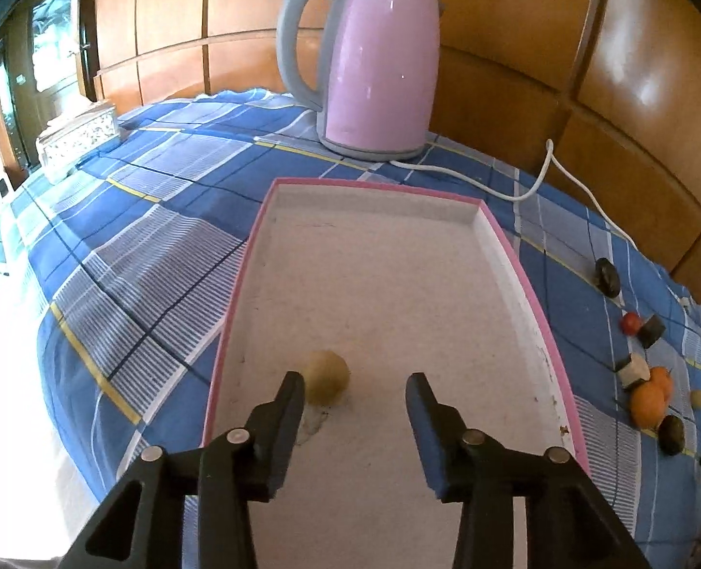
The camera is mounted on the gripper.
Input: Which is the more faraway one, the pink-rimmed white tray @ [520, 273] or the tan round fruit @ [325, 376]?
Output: The pink-rimmed white tray
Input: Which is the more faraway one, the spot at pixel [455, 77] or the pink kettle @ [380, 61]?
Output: The spot at pixel [455, 77]
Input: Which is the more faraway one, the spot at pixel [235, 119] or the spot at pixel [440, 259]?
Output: The spot at pixel [235, 119]
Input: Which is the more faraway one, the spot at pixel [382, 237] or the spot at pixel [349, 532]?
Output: The spot at pixel [382, 237]
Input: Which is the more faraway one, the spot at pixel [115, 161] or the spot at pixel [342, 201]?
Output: The spot at pixel [115, 161]
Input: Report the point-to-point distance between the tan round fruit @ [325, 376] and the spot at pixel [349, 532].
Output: 8.0 centimetres
